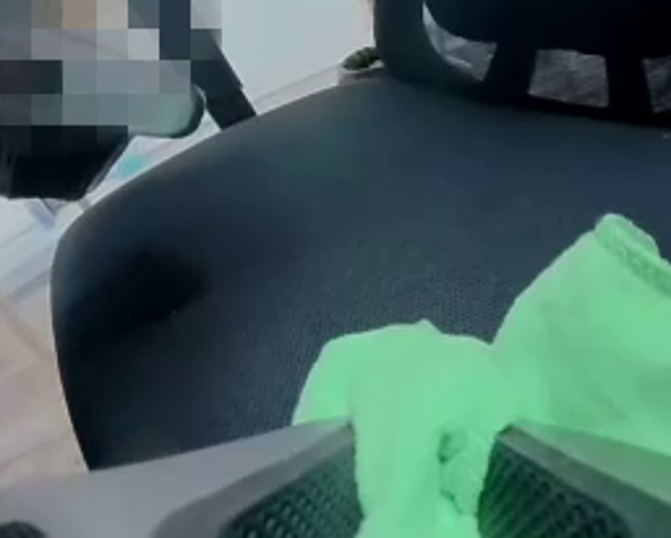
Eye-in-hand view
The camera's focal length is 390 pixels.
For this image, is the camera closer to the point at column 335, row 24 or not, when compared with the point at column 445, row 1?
Nope
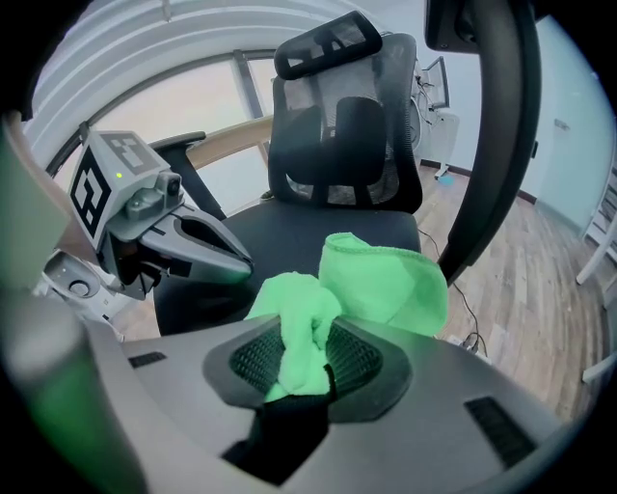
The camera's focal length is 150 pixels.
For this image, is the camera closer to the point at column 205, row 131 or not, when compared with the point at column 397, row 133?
Nope
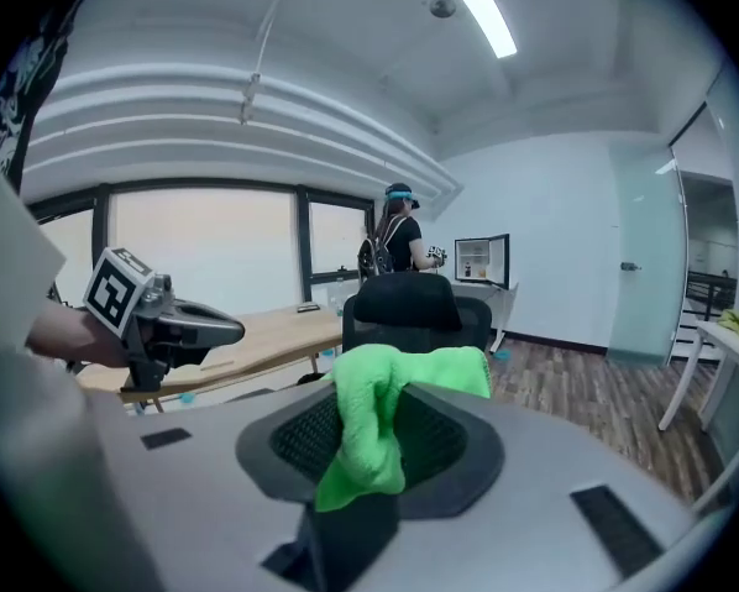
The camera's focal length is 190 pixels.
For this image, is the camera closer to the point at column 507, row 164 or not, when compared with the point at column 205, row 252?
Nope
